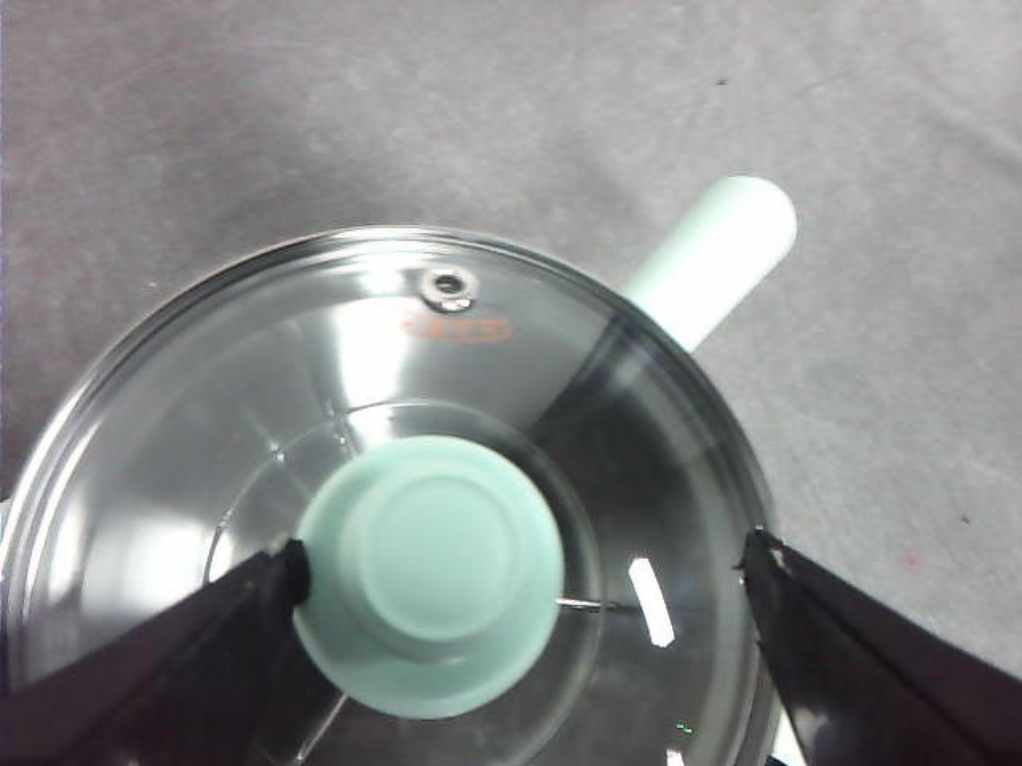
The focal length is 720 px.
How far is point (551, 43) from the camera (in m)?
0.381
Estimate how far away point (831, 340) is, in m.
0.356
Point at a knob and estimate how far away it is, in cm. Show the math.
Position in the image: (428, 573)
Edges: (424, 719), (435, 435)
Size in pixels = sqrt((435 - 424)^2 + (719 - 435)^2) = 284 px
True size ≈ 4.7 cm
Distance from the camera = focal length * true size / size in pixels = 720 * 4.7 / 284 = 11.9 cm
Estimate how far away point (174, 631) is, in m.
0.091
